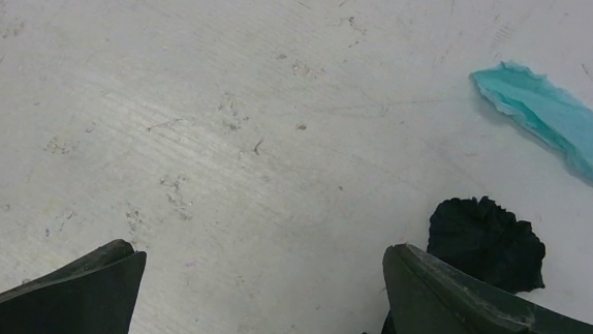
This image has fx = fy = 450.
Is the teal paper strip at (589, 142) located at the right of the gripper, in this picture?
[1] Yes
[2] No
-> 1
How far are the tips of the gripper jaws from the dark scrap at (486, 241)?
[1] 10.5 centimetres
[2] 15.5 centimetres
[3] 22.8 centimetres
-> 2
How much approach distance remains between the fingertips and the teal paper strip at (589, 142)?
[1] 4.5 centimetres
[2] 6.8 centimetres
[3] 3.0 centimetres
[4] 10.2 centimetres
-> 4
